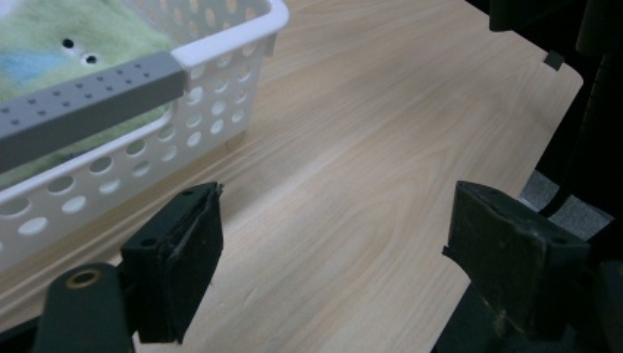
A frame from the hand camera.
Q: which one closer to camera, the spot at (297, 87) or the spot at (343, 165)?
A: spot at (343, 165)
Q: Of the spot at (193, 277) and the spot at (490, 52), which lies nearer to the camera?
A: spot at (193, 277)
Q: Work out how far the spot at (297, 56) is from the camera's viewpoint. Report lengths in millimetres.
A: 270
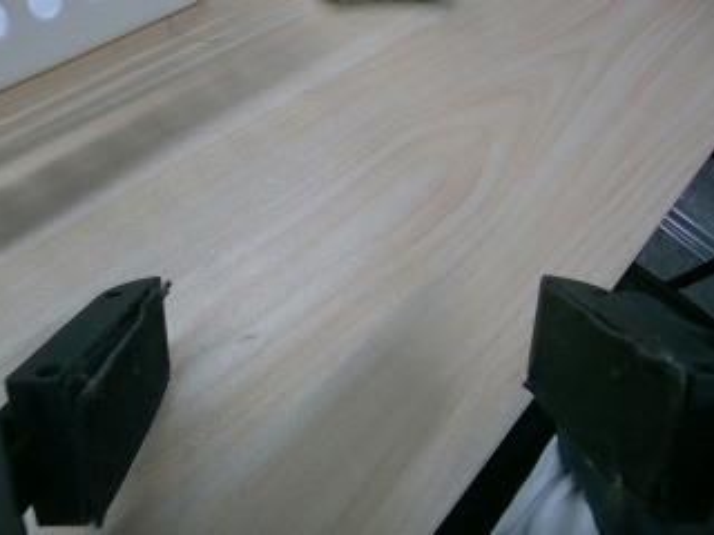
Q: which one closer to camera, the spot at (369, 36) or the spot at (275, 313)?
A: spot at (275, 313)
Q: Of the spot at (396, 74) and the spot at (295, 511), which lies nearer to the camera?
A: spot at (295, 511)
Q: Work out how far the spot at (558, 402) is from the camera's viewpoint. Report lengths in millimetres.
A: 88
